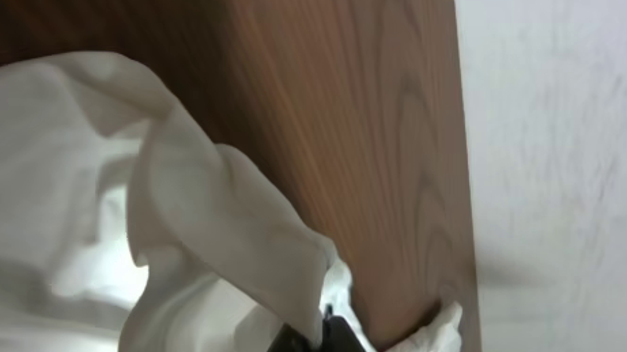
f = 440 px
> Does the gap between the lens and the pale wall at pixel <614, 140> exceed 0.31m?
Yes
> How much depth separates point <102, 22> from point <366, 61> in meters? Just the number.
0.137
> Between point <452, 57> and point <580, 33>, which is nearer the lens?
point <580, 33>
> Which has more distance from the camera: point <586, 8> or point <498, 186>?
point <498, 186>
> Give the 3D distance separating the pale wall at pixel <614, 140> and point <452, 57>. Report lengths in meters. Just the number.
0.163
